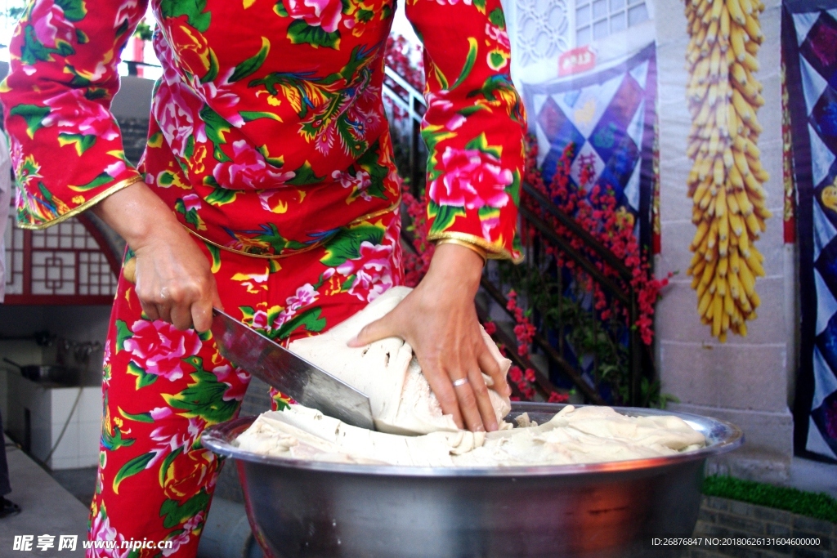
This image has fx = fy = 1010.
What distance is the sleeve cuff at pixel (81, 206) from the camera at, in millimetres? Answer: 1006 millimetres
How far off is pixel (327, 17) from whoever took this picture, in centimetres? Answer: 102.1 centimetres
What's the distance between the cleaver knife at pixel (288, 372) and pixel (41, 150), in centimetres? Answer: 34.0 centimetres
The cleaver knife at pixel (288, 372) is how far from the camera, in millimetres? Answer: 947 millimetres
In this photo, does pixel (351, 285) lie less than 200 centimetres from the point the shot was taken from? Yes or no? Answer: Yes
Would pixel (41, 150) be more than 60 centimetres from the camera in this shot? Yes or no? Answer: Yes
